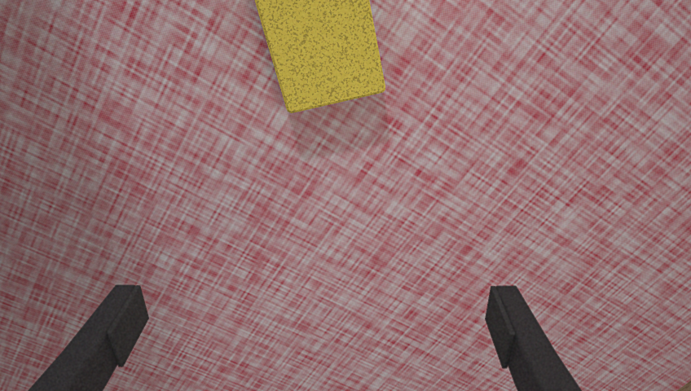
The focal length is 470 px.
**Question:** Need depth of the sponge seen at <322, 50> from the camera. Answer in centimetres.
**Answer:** 31.2 cm

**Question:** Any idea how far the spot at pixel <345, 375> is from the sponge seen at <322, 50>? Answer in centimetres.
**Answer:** 33.4 cm

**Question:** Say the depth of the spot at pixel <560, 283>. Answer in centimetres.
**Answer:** 44.1 cm

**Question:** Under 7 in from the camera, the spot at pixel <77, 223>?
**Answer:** no

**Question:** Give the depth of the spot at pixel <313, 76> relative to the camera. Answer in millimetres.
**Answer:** 319 mm

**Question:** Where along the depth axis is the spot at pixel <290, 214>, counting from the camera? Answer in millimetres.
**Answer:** 399 mm

